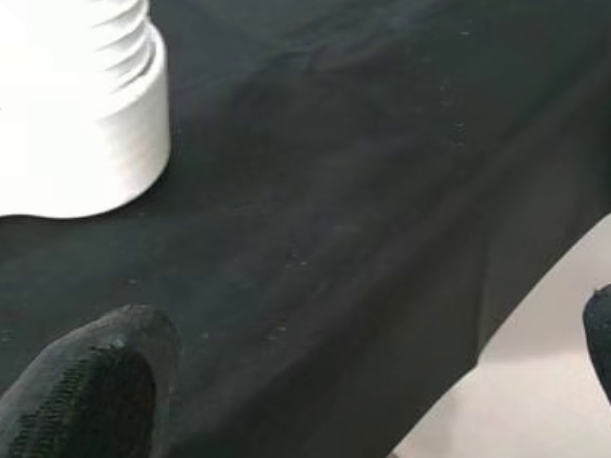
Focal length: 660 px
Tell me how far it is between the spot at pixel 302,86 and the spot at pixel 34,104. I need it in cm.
12.7
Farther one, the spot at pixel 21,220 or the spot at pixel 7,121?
spot at pixel 21,220
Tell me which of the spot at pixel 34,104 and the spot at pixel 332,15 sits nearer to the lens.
spot at pixel 34,104
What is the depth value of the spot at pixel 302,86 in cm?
28.5
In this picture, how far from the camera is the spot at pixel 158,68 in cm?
20.0
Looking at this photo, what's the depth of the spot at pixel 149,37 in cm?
19.2
